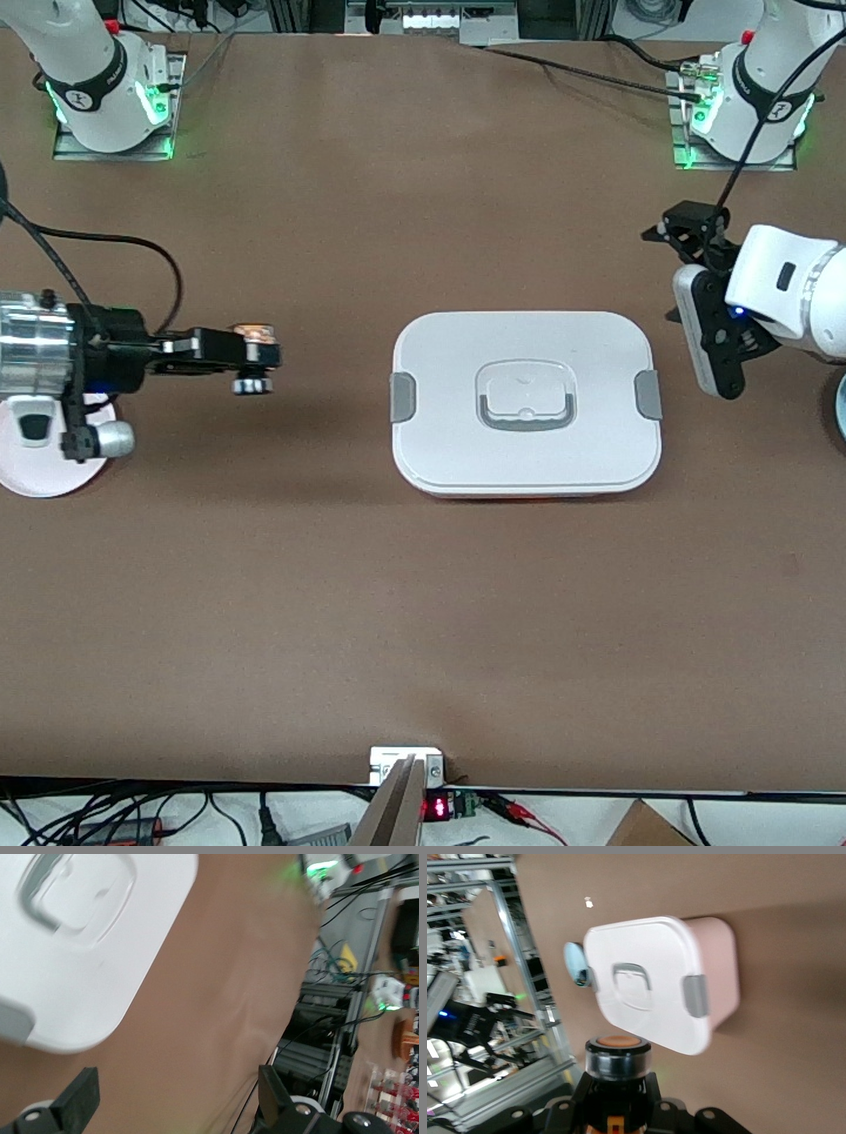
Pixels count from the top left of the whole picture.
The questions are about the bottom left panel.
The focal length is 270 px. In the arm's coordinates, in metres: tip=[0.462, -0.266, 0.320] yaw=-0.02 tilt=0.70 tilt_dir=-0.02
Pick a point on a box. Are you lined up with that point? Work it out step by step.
Box: at (132, 974)
Going straight down, the gripper lands at: (84, 1015)
Offset right in the picture ~ 0.063 m
Offset up in the picture ~ 0.041 m
Picture right, in the arm's axes = (cos(yaw), sin(yaw)) = (cos(-0.02), sin(-0.02)) = (1.000, -0.020)
Picture up, in the arm's axes = (-sin(yaw), cos(yaw)) = (0.020, 1.000)
Move = offset right * picture right + offset up * picture up = 0.063 * (1.000, -0.020) + 0.041 * (0.020, 1.000) = (0.064, 0.040) m
Goal = tip + move = (0.462, -0.266) + (0.064, 0.040) = (0.526, -0.226) m
Length of the move = sqrt(0.064**2 + 0.040**2) = 0.075 m
Lined up (within 0.02 m)? 0.075 >= 0.02, so no
